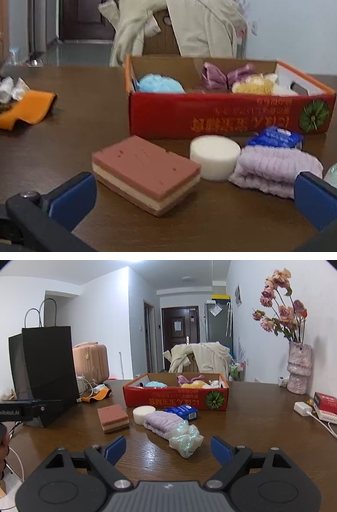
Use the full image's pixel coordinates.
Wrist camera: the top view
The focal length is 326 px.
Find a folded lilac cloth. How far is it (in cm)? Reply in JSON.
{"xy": [274, 166], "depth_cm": 32.9}
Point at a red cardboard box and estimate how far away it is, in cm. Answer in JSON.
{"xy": [229, 112], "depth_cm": 44.9}
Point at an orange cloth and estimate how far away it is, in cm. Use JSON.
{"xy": [24, 110], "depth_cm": 46.5}
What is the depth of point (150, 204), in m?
0.290
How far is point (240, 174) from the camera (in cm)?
34.5
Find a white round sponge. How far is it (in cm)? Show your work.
Pixel: (214, 155)
Edge pixels: (189, 150), (235, 165)
Size in the image = sqrt((235 - 189)^2 + (165 - 150)^2) = 48 px
Physical size: about 5.5 cm
Depth = focal length * physical size / size in the image = 326 * 5.5 / 48 = 37.4 cm
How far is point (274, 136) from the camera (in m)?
0.422
